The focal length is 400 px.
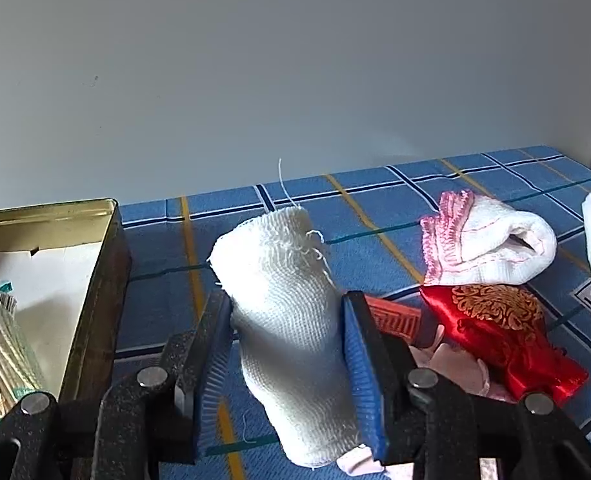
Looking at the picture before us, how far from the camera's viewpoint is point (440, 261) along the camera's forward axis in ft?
0.94

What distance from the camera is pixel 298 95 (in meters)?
0.38

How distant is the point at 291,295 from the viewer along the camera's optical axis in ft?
0.36

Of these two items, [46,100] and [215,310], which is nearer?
[215,310]

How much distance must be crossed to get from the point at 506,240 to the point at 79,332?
275 millimetres

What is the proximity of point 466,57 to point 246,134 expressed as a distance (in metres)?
0.29

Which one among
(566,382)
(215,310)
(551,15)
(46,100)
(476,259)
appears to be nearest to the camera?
(215,310)

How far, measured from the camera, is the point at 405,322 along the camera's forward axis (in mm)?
231

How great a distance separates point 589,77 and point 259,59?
58.0cm

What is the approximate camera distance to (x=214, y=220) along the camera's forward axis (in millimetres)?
357

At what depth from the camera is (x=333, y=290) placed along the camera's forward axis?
11.7 cm

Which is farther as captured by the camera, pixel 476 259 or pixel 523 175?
pixel 523 175

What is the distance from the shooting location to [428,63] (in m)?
0.41

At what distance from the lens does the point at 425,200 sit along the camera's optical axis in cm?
38.9

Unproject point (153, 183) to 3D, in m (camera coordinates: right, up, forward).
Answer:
(-0.144, 0.056, 0.384)

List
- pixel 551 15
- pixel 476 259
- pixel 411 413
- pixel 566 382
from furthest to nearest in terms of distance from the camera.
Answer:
pixel 551 15 → pixel 476 259 → pixel 566 382 → pixel 411 413

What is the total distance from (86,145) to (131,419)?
34.7 centimetres

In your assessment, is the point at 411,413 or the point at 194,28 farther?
the point at 194,28

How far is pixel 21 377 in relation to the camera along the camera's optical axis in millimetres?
178

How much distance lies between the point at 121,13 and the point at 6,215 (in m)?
0.21

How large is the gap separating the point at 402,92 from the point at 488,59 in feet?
0.46

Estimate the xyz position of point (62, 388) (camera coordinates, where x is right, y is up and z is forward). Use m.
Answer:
(-0.101, -0.068, 0.144)

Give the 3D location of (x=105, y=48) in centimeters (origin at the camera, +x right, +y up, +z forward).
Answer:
(-17.3, 17.1, 30.0)
